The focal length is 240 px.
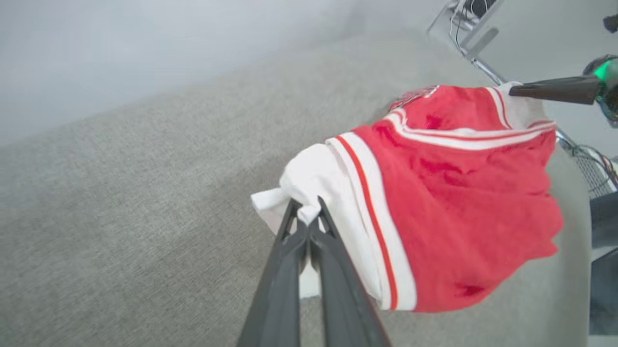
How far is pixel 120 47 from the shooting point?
0.23m

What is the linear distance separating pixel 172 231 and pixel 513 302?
317mm

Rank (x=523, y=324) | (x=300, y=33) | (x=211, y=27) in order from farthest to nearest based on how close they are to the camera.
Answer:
(x=300, y=33) → (x=211, y=27) → (x=523, y=324)

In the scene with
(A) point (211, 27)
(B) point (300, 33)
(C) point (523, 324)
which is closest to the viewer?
(C) point (523, 324)

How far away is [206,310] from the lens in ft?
0.49

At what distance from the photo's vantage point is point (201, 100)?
0.25 meters

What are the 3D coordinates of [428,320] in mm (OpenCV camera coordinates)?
(96, 122, 185)

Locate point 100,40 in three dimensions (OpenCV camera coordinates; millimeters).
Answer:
(-193, -118, 214)

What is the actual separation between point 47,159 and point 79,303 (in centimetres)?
11.8

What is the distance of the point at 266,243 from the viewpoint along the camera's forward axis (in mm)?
183

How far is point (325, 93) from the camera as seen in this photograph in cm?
31.6

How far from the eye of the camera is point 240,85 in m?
0.28

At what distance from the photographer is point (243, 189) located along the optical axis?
204 mm

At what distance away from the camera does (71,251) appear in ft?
0.48

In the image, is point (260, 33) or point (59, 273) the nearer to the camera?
point (59, 273)

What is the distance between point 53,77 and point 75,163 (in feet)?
0.33

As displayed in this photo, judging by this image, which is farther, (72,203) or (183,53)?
(183,53)

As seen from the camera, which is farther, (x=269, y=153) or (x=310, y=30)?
(x=310, y=30)

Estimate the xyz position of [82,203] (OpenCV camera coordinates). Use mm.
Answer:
(-161, 27, 166)

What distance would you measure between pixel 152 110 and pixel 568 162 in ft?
2.35

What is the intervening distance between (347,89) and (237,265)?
0.867ft

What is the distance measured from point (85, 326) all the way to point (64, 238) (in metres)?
0.06

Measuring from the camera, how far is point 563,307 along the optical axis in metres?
0.25
